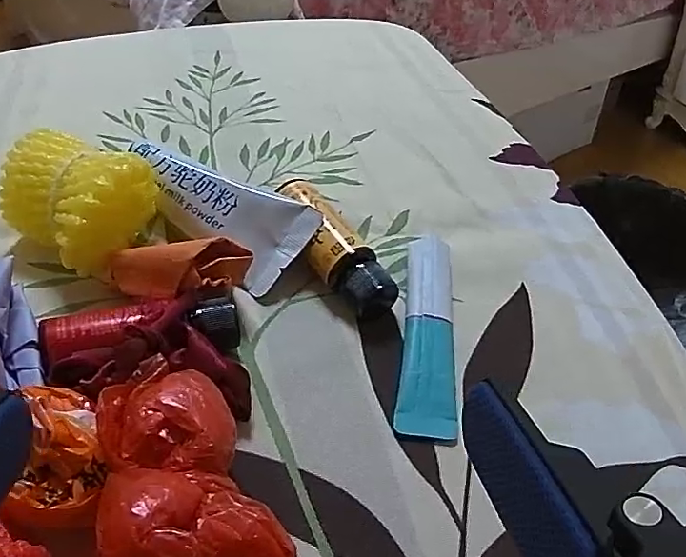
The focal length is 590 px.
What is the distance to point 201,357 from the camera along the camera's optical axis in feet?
0.59

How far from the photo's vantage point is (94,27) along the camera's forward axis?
963mm

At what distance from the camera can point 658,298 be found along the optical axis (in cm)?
48.7

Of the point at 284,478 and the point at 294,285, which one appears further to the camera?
the point at 294,285

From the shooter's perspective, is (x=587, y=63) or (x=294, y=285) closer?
(x=294, y=285)

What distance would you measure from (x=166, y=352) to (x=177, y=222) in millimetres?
89

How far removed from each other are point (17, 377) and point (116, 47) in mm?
321

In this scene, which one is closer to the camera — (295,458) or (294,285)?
(295,458)

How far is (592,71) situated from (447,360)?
141.5 centimetres

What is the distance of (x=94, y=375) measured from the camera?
0.558ft

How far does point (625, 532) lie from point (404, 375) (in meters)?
0.14

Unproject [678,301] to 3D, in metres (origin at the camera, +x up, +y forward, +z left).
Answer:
(-0.026, 0.477, -0.313)

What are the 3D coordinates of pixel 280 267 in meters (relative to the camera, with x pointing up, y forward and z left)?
(0.005, 0.237, 0.025)

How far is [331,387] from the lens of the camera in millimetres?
211

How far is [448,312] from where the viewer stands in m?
0.23

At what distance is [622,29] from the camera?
1343mm

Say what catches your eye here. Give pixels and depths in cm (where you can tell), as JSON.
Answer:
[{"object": "teal tube", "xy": [428, 355], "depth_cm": 21.8}, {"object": "yellow foam net", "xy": [70, 193]}, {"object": "yellow bottle", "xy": [337, 249], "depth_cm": 23.3}, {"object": "milk powder sachet", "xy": [227, 213], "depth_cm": 24.2}, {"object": "red wrapper", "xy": [208, 367]}]

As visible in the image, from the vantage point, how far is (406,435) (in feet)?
0.65
